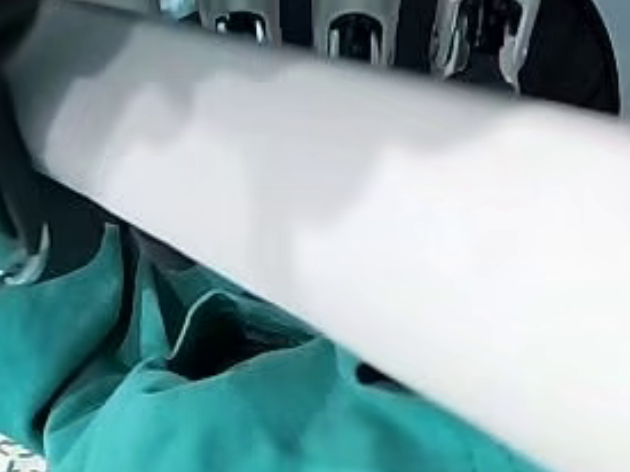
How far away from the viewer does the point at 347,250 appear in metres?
0.066

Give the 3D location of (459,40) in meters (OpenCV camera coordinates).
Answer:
(0.023, -0.032, 0.116)

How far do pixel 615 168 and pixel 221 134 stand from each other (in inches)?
1.53

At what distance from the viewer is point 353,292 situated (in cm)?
6.6

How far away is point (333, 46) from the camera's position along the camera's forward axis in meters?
0.130

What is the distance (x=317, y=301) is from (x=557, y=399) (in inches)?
0.95

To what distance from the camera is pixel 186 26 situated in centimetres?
8.4

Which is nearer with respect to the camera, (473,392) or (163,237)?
(473,392)

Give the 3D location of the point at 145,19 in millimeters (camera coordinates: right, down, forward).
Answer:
(-21, -27, 87)

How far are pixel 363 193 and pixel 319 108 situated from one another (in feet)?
0.037

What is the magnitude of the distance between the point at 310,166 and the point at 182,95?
2.1 cm

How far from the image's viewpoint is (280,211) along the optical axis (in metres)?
0.070

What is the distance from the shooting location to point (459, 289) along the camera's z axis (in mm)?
61

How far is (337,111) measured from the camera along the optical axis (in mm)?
70

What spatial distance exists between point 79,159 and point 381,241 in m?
0.047

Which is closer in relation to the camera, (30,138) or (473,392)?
(473,392)

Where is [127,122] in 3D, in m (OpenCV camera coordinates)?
(-0.023, -0.014, 0.087)

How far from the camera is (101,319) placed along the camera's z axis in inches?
5.40

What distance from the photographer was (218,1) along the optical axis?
0.117 m
